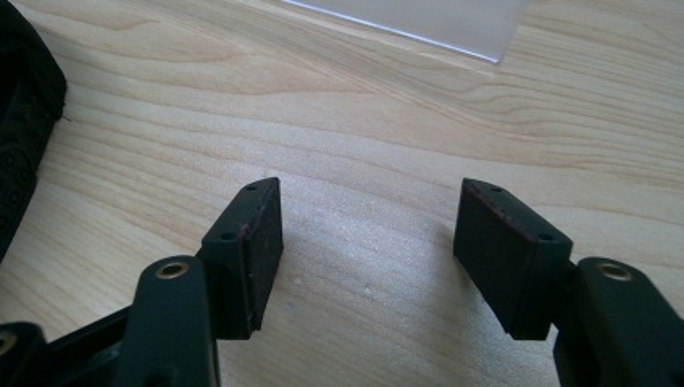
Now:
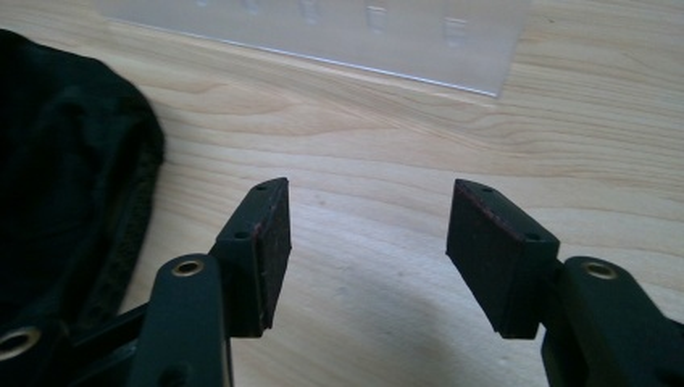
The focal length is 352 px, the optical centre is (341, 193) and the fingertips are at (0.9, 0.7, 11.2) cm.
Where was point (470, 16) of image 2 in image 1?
out of view
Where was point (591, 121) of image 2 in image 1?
[607, 102]
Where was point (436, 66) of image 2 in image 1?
[427, 20]
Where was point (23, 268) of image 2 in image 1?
out of view
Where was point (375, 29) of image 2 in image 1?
out of view
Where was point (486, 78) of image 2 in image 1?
[487, 40]
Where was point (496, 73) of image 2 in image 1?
[499, 35]
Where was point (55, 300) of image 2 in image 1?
out of view
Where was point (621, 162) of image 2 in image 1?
[642, 153]
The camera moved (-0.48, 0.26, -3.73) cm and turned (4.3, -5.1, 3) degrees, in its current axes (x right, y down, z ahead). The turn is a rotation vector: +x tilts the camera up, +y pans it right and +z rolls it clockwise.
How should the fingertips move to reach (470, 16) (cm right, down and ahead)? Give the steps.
Match in image 1: out of view, so can't triangulate
Depth by eye ~ 16.1 cm
Right of the camera = (x - centre x) * depth / focal length = (470 - 341) * 16.1 / 352 = 5.9 cm
Down from the camera = (y - centre y) * depth / focal length = (16 - 193) * 16.1 / 352 = -8.1 cm
Offset = (right, down, depth) - fingertips = (5.9, -8.1, 16.1) - (0.9, 0.7, 11.2) = (5.0, -8.8, 4.9) cm
Would the fingertips close on that exact spot? no
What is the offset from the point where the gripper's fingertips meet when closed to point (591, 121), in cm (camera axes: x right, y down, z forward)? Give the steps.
Match in image 1: (607, 102)
Lens distortion: small
Corrected for the turn = (607, 102) rotated by (-4.3, 5.1, -3) degrees = (649, 109)
Parallax in x = 649 - 591 = 58 px
Pixels from centre = 649 - 341 = 308 px
Depth = (focal length * move right - pixels from centre * move ahead) / parallax = (352 * (-0.48) - 308 * (-3.73)) / 58 = (-168.96 - (-1148.84)) / 58 = 979.88 / 58 = 16.9 cm
Right of the camera = (x - centre x) * depth / focal length = (591 - 341) * 16.9 / 352 = 12.0 cm
Down from the camera = (y - centre y) * depth / focal length = (121 - 193) * 16.9 / 352 = -3.5 cm
Offset = (right, down, depth) - fingertips = (12.0, -3.5, 16.9) - (0.9, 0.7, 11.2) = (11.1, -4.2, 5.7) cm
Would the fingertips close on that exact spot? no
